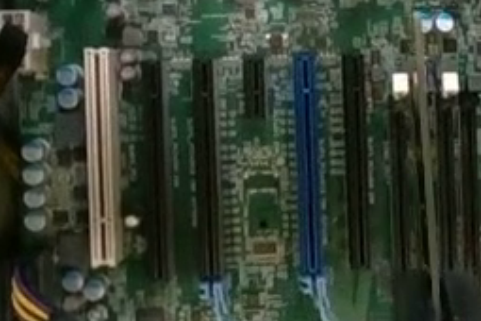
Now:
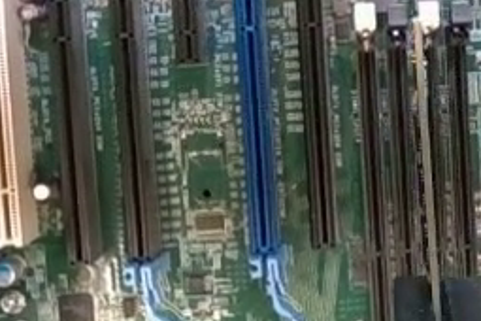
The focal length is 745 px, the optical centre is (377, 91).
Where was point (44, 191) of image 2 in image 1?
[134, 220]
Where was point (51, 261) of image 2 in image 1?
[131, 280]
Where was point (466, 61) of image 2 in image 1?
[476, 119]
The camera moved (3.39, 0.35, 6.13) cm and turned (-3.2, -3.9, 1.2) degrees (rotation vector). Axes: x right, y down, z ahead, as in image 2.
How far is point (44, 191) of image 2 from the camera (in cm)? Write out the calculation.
Same point in image 1: (134, 220)
Lens distortion: small
Without the rotation = (134, 220) rotated by (3.2, 3.9, -1.2) degrees = (193, 180)
Disparity in x = 193 - 44 = 149 px
Pixels from centre = 193 - 377 = -184 px
Depth = (focal length * move right - pixels from centre * move ahead) / disparity = (745 * 3.39 - (-184) * 6.13) / 149 = (2525.55 - (-1127.92)) / 149 = 3653.47 / 149 = 24.5 cm
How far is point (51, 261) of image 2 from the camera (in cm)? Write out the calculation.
Same point in image 1: (131, 280)
Lens distortion: small
Without the rotation = (131, 280) rotated by (3.2, 3.9, -1.2) degrees = (192, 237)
Disparity in x = 192 - 51 = 141 px
Pixels from centre = 192 - 377 = -185 px
Depth = (focal length * move right - pixels from centre * move ahead) / disparity = (745 * 3.39 - (-185) * 6.13) / 141 = (2525.55 - (-1134.05)) / 141 = 3659.6 / 141 = 26.0 cm
